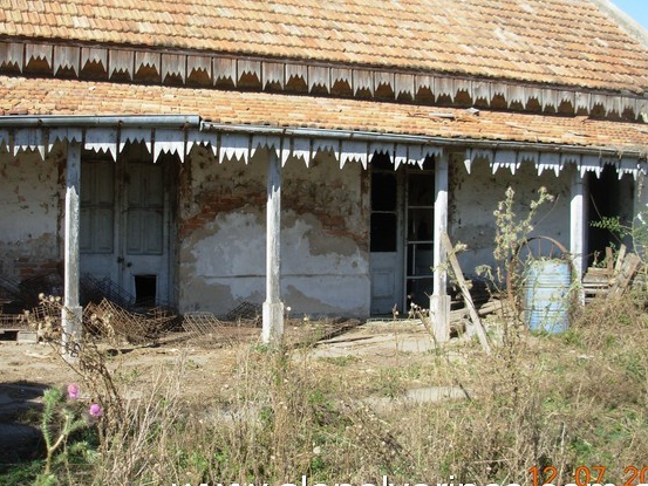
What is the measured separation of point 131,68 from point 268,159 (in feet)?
8.60

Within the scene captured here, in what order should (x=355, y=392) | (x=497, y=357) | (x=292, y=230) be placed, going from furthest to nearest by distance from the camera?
(x=292, y=230)
(x=355, y=392)
(x=497, y=357)

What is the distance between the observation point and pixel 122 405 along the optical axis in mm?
4998

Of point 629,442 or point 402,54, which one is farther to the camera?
point 402,54

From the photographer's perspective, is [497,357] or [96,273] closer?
[497,357]

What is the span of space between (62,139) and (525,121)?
731 centimetres

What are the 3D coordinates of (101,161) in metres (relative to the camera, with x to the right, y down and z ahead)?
(-3.09, -1.14, 11.47)

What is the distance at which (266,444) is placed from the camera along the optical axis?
509 centimetres

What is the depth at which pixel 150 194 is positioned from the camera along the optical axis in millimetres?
11703

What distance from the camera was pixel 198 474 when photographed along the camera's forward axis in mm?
4565

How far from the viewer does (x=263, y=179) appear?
39.3ft

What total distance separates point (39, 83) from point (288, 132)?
3453 mm

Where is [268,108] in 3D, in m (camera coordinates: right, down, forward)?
(-0.72, -1.77, 10.93)

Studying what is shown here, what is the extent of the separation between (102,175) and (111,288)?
1.58 m

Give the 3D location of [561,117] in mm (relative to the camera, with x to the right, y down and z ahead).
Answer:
(3951, -2086, 14020)

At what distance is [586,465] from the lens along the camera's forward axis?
589cm

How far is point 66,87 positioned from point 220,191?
2.50 metres

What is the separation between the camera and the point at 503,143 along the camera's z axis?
11.2 metres

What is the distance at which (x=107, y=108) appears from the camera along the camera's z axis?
9770 millimetres

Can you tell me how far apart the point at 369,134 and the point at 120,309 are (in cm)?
378

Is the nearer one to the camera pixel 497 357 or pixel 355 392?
pixel 497 357

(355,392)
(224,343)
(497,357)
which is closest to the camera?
(497,357)

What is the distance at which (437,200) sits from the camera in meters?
11.4
